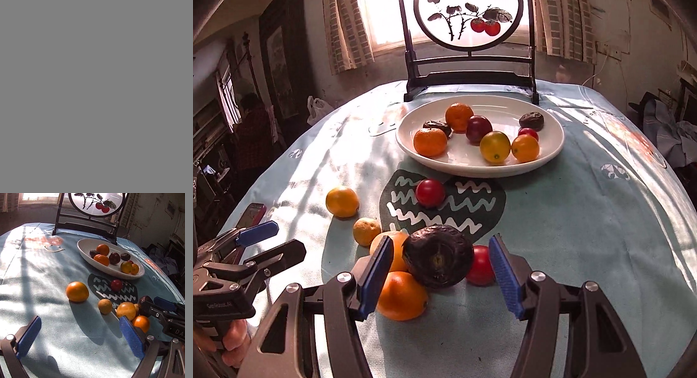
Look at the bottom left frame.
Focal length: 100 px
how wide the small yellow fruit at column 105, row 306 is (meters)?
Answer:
0.026 m.
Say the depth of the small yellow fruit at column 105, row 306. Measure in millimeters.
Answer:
174 mm.
